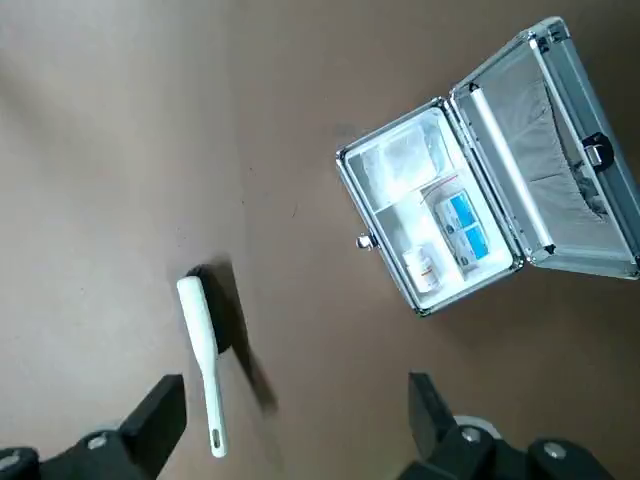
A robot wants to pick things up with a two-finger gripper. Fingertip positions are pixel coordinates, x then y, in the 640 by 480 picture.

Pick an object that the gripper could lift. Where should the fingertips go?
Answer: [[195, 362], [227, 361]]

